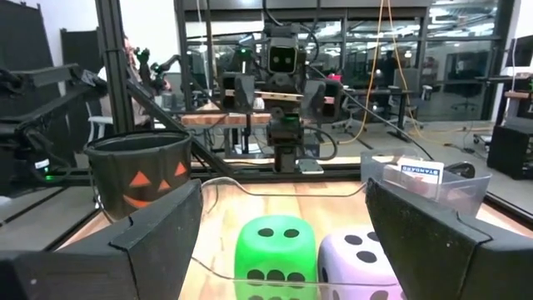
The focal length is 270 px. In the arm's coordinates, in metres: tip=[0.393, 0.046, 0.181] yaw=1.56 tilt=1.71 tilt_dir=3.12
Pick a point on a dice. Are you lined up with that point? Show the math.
Dice: pixel (271, 249)
Going straight down, the gripper lands: below the image
Offset right in the image ≈ -0.010 m
Offset up in the image ≈ 0.131 m
Image right, in the arm's axes = (cos(yaw), sin(yaw)) = (cos(1.56), sin(1.56)) = (0.011, 1.000)
Image up, in the arm's axes = (-sin(yaw), cos(yaw)) = (-1.000, 0.011)
Move = offset right × image right + offset up × image up = -0.010 × (0.011, 1.000) + 0.131 × (-1.000, 0.011) = (-0.131, -0.009) m
Goal = tip + move = (0.393, 0.046) + (-0.131, -0.009) = (0.262, 0.037) m
Distance to move = √((-0.131)² + (-0.009)²) = 0.131 m
Lined up (within 0.02 m)? 0.131 ≥ 0.02, so no
